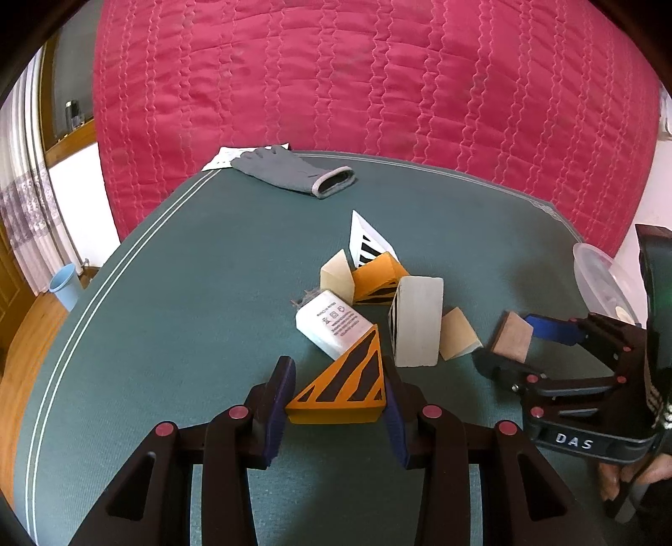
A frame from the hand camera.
The camera depth at pixel x=363, y=494 is 10 centimetres.
Measured from the camera, pixel x=350, y=247 is 23 centimetres away.
The photo places pixel x=352, y=468 at a depth of 11 centimetres.
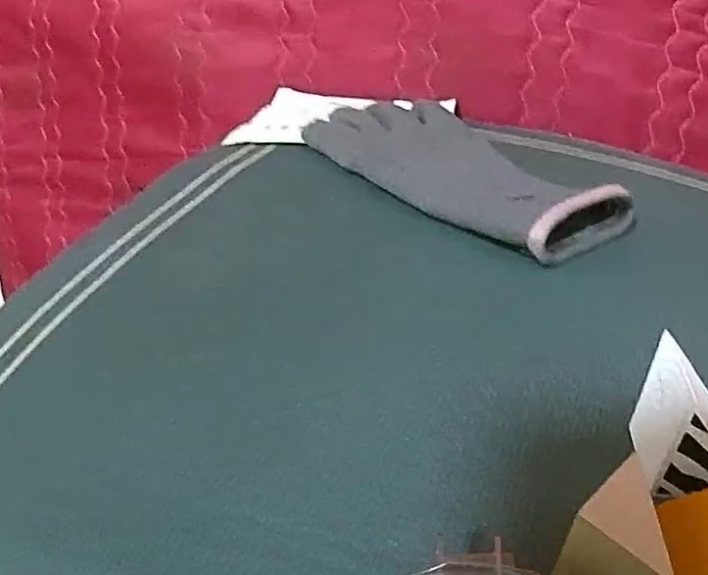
The camera depth at pixel x=676, y=36 is 39 centimetres.
Measured from the camera, pixel x=426, y=516 is 15 centimetres away.
The photo places pixel x=410, y=171 at a depth of 32 centimetres.
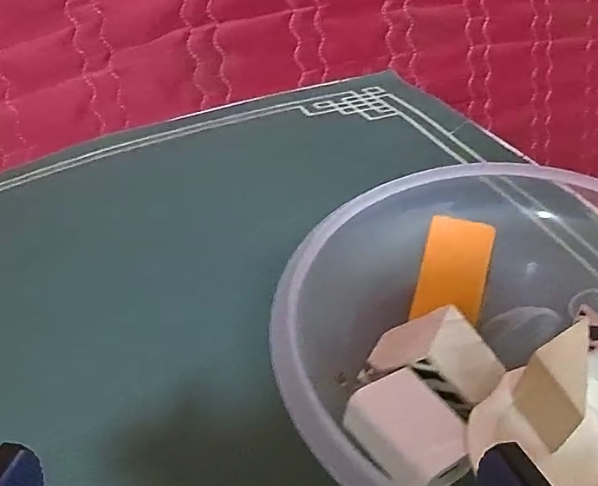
The camera depth at pixel x=446, y=265 is 22 centimetres.
Measured from the camera, pixel x=332, y=22 is 49 centimetres away.
The photo places pixel x=10, y=302 at a depth of 28 centimetres.
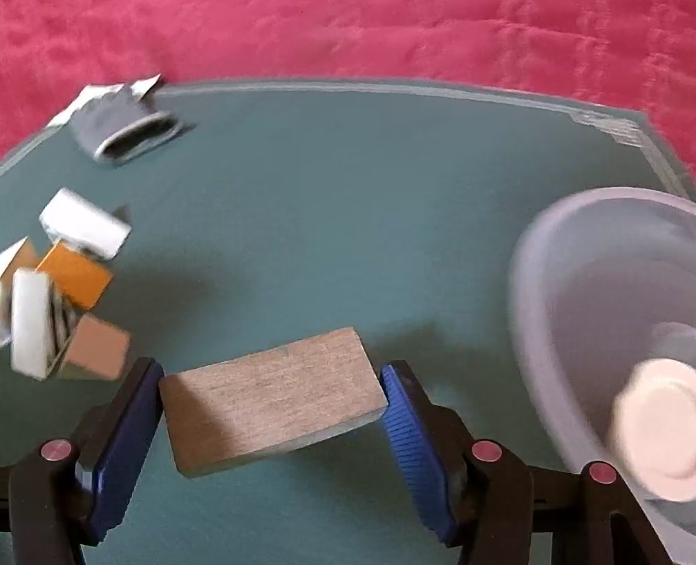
The camera depth at pixel x=192, y=522 is 14 centimetres.
Measured from the camera, pixel x=388, y=204 is 28 centimetres away.
The photo places pixel x=534, y=291 at a depth of 17 centimetres.
